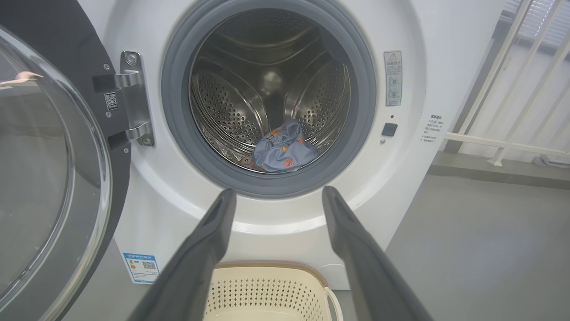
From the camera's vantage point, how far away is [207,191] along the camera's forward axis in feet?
1.314

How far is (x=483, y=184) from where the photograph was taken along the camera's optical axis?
127.1 cm

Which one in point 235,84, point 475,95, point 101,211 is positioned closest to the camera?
point 101,211

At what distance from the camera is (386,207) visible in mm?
421

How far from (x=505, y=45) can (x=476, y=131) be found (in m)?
0.466

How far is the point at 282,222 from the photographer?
0.443 metres

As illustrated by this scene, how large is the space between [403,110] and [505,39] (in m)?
1.226

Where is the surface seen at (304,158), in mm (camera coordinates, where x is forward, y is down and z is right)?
(467, 6, 43)

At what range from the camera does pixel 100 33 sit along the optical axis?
25.4cm

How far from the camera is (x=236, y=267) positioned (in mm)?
454

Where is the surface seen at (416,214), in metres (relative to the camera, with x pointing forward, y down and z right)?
(0.929, 0.252, 0.569)

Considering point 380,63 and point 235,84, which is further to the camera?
point 235,84

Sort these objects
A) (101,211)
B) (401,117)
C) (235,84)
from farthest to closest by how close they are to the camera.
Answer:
(235,84) → (401,117) → (101,211)

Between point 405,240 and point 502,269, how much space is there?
0.332 m

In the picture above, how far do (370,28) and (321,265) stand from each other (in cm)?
46.9

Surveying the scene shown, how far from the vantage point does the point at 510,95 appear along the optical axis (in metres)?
1.122

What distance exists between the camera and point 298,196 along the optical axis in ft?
1.384

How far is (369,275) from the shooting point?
0.060 m

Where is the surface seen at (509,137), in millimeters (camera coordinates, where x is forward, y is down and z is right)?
(1228, -110, 1331)

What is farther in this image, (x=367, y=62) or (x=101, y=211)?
(x=367, y=62)

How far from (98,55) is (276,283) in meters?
0.504

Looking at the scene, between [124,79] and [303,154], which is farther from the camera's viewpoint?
[303,154]

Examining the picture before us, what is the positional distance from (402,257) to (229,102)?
2.428ft
